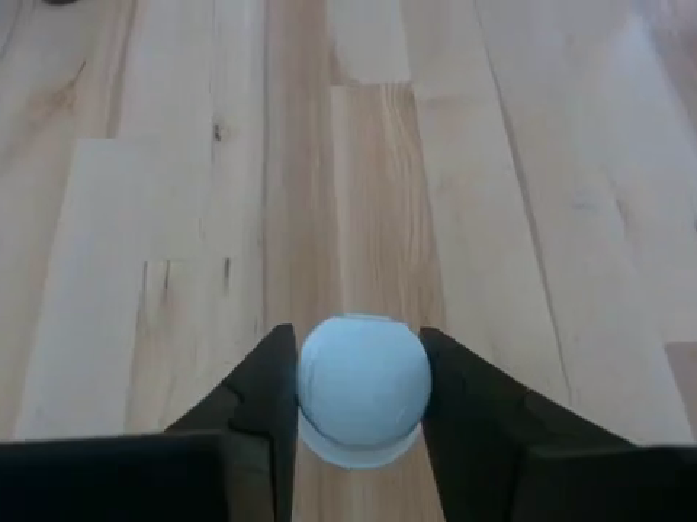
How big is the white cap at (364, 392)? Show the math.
Physical size ~ 2.9 cm
Endpoints: (364, 316), (364, 467)
Size in pixels = 467 - 316 = 151 px
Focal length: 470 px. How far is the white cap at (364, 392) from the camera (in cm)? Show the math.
Distance = focal length * physical size / size in pixels = 470 * 2.9 / 151 = 9.0 cm
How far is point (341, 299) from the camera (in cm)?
20.2
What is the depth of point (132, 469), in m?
0.03
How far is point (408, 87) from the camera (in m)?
0.25
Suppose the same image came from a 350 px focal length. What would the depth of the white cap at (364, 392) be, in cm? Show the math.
Distance = focal length * physical size / size in pixels = 350 * 2.9 / 151 = 6.7 cm
